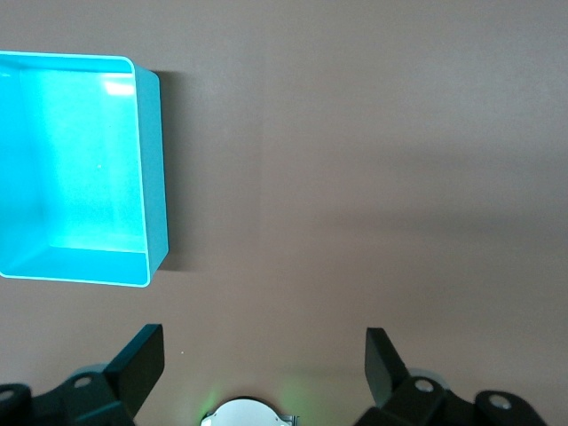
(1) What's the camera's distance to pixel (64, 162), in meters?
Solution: About 0.572 meters.
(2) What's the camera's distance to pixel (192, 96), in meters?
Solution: About 0.532 meters.
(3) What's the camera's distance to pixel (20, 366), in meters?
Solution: About 0.699 meters.
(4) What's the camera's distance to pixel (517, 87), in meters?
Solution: About 0.506 meters.
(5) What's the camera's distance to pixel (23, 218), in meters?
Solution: About 0.560 meters.
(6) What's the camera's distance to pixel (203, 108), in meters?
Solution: About 0.536 meters.
